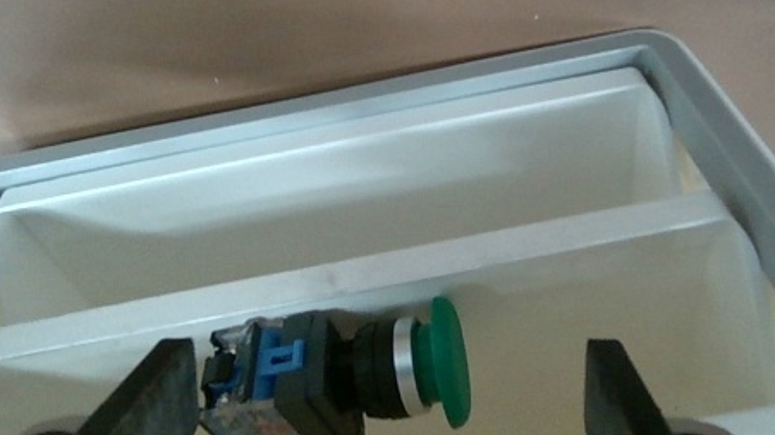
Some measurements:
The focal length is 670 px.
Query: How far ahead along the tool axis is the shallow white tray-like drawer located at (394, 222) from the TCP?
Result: 11.4 cm
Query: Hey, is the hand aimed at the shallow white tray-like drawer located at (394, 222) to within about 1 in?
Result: yes
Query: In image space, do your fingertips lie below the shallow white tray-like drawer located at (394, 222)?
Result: yes
